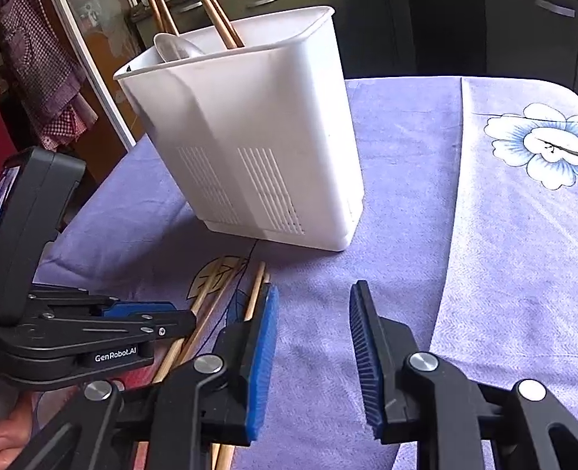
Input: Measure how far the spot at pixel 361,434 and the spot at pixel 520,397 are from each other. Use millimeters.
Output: Around 132 mm
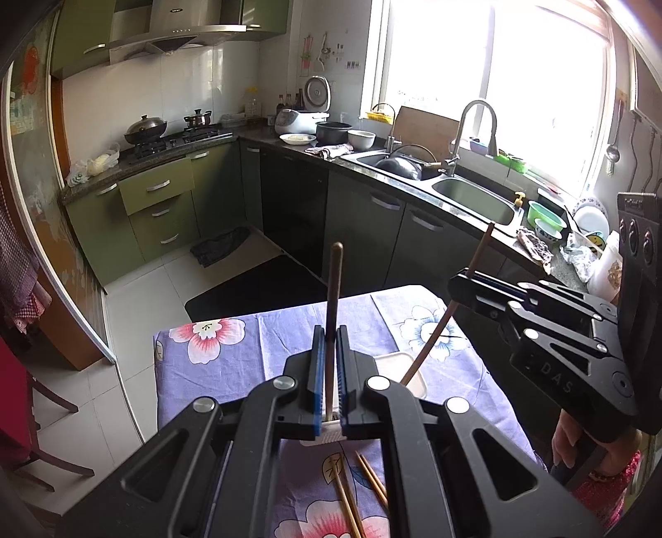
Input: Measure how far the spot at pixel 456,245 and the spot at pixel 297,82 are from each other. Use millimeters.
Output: Around 1736 mm
